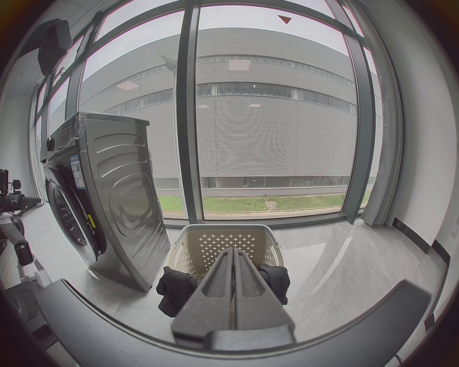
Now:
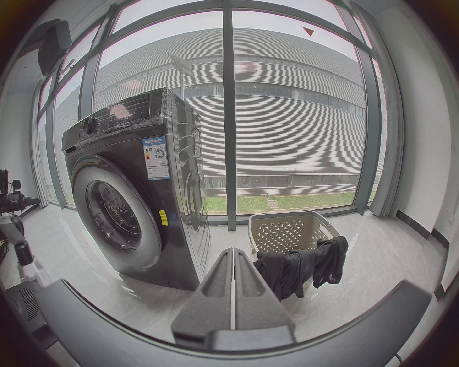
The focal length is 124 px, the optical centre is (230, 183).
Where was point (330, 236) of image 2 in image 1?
[277, 260]
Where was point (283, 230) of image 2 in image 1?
[229, 244]
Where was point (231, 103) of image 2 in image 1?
[184, 104]
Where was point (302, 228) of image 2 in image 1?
[253, 243]
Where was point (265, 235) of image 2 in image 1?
[208, 247]
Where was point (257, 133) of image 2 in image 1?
[220, 133]
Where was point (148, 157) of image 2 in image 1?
[73, 171]
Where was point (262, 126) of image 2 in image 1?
[224, 125]
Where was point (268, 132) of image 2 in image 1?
[231, 131]
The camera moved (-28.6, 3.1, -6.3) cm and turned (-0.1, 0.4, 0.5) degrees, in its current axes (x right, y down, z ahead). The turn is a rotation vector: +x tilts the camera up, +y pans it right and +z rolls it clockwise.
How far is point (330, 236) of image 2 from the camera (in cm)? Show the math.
Same point in image 1: (277, 260)
Lens distortion: too large to triangulate
Depth ≈ 43.2 cm
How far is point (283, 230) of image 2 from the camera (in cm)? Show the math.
Same point in image 1: (229, 244)
Lens distortion: too large to triangulate
Depth ≈ 60.4 cm
